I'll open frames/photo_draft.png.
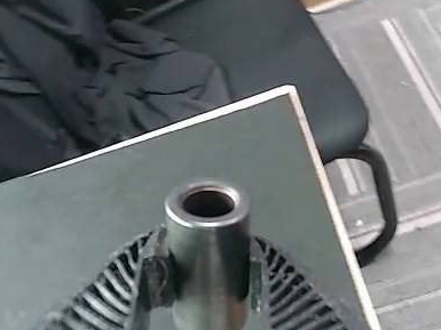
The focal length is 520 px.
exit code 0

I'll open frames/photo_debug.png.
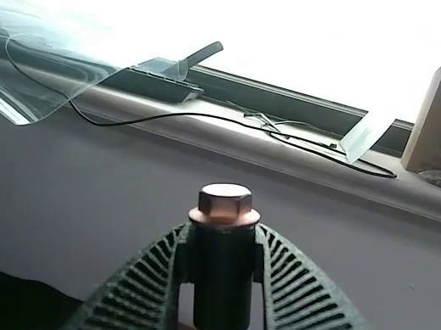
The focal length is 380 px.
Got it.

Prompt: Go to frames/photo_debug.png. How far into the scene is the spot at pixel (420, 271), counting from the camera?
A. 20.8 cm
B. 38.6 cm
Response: B. 38.6 cm

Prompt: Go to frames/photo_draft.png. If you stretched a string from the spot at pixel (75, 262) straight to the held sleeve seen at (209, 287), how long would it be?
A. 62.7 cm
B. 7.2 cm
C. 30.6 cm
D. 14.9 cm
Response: C. 30.6 cm

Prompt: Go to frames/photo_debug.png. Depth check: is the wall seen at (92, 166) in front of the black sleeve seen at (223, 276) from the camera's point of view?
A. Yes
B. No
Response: B. No

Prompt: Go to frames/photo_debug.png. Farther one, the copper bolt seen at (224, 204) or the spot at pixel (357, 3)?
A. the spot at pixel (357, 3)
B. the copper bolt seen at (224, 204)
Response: A. the spot at pixel (357, 3)

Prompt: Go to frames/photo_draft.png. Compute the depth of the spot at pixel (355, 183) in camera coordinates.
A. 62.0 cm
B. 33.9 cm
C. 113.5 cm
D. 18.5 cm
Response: C. 113.5 cm

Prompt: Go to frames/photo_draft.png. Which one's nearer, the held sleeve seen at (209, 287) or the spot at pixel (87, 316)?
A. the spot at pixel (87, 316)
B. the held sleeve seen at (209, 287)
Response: A. the spot at pixel (87, 316)

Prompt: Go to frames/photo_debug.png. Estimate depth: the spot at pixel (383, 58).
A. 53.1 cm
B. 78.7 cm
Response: A. 53.1 cm

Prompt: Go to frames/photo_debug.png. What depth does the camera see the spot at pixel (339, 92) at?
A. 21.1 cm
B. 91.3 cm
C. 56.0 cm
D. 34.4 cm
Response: C. 56.0 cm

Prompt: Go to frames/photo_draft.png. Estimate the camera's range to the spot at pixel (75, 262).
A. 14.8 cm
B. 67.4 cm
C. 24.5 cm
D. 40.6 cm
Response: D. 40.6 cm

